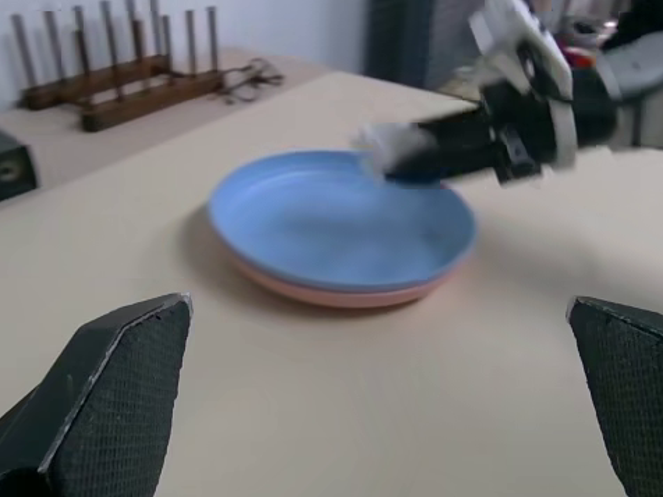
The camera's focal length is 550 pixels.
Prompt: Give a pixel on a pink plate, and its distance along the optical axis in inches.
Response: column 350, row 300, 13.4in

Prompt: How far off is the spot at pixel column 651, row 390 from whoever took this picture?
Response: 3.0in.

